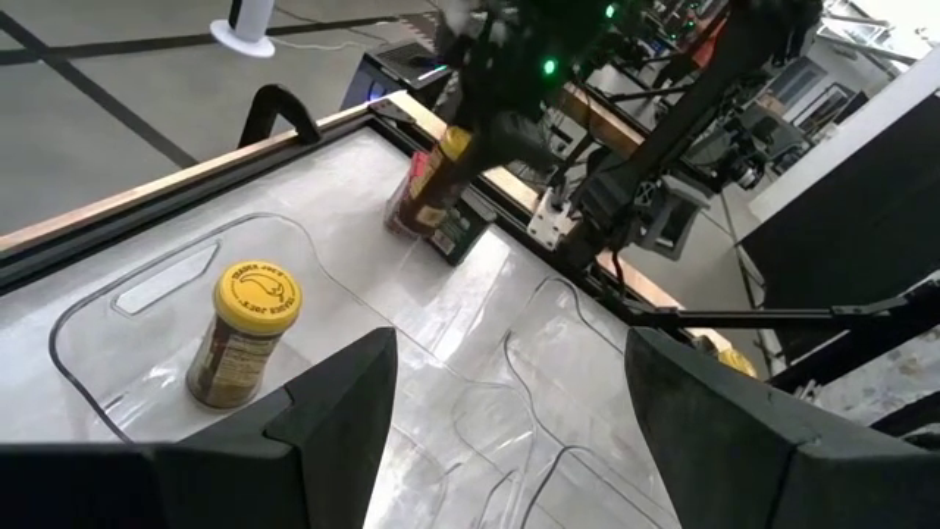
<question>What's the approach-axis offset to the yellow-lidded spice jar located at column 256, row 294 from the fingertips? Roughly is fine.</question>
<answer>16 cm</answer>
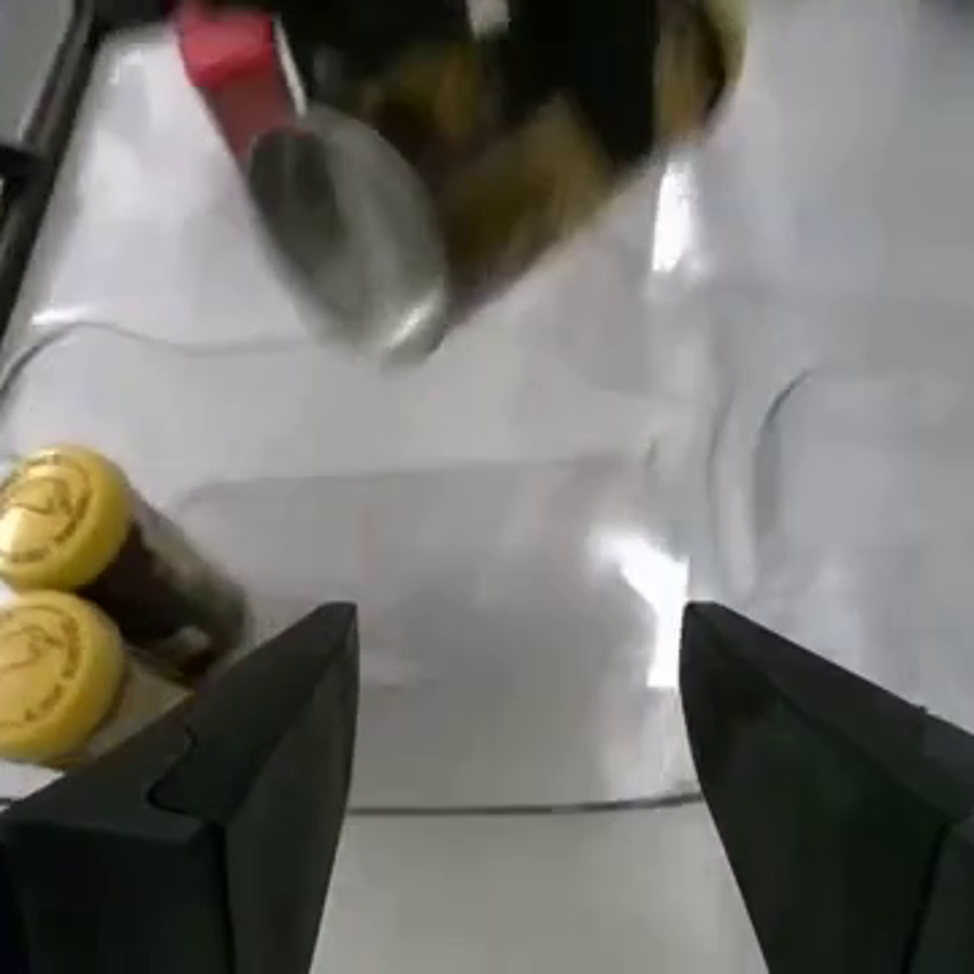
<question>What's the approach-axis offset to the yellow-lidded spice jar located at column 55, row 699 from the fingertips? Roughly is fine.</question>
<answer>11 cm</answer>
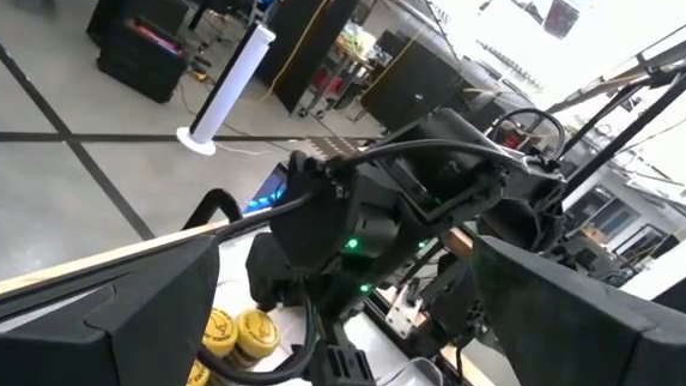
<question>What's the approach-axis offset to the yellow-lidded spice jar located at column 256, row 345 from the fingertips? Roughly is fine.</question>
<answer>20 cm</answer>
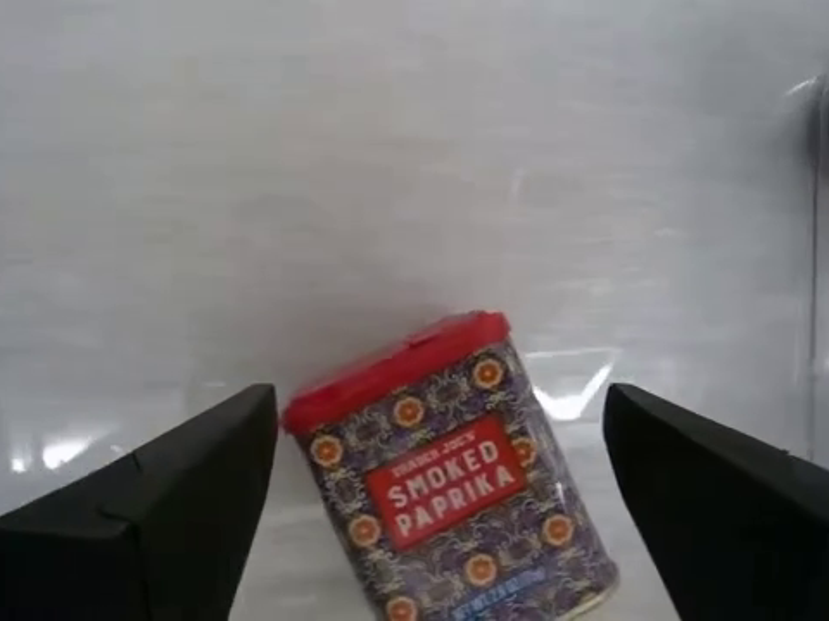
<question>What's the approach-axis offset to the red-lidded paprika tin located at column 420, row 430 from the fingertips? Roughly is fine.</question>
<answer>2 cm</answer>
